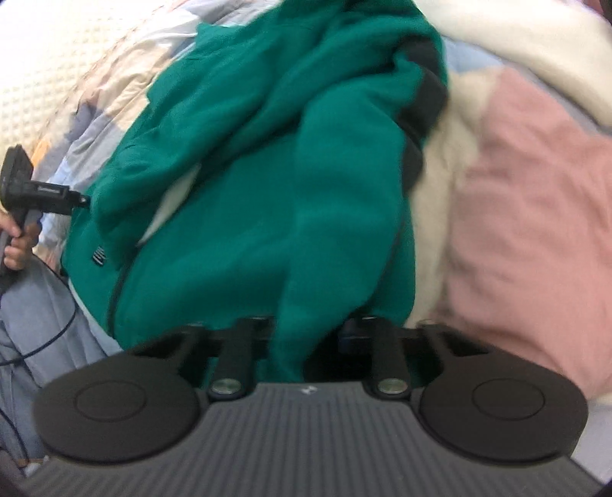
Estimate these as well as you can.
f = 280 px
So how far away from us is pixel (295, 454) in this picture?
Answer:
3.7 cm.
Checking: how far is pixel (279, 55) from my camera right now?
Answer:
I'd say 22.2 cm.
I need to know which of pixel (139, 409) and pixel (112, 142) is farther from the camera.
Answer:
Pixel (112, 142), by depth.
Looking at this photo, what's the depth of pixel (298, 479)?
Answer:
Depth: 3.2 cm.
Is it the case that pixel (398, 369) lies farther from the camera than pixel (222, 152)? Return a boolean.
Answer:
false
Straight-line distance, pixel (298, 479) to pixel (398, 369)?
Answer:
Just about 3.8 cm.
